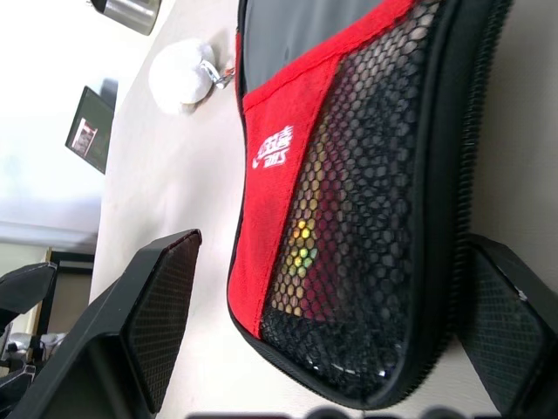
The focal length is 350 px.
In this image, the depth of the spot at pixel (x=462, y=342) is roughly 0.080 meters.
The spot at pixel (x=469, y=236) lies at roughly 0.079 meters from the camera.
Looking through the camera, the spot at pixel (x=372, y=131) is about 0.092 meters away.
The estimated depth of the spot at pixel (x=496, y=26) from the camera is 0.076 meters.
Measured from the camera, the spot at pixel (x=119, y=378) is 0.062 meters away.
The distance from the spot at pixel (x=418, y=370) to the spot at pixel (x=119, y=378) is 0.062 meters.
The distance of the spot at pixel (x=357, y=167) from the spot at pixel (x=462, y=342) is about 0.050 meters.
The estimated depth of the spot at pixel (x=357, y=167) from the camera is 0.094 meters.
